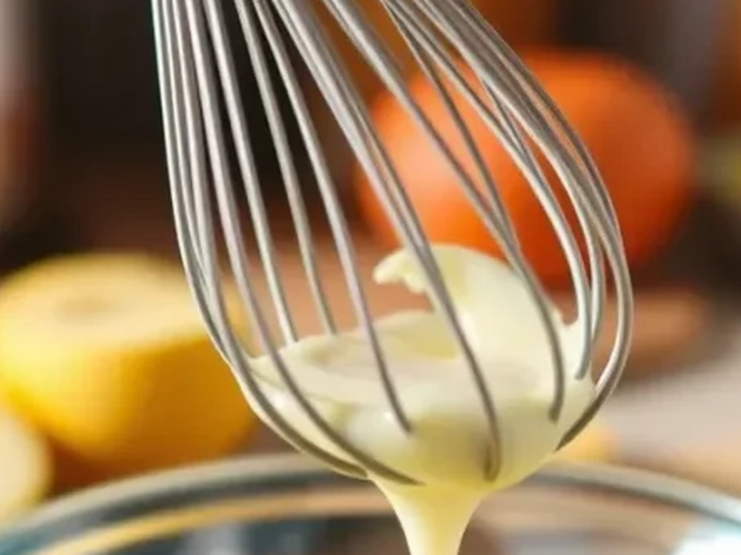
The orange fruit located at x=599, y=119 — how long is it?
approximately 9.7 cm
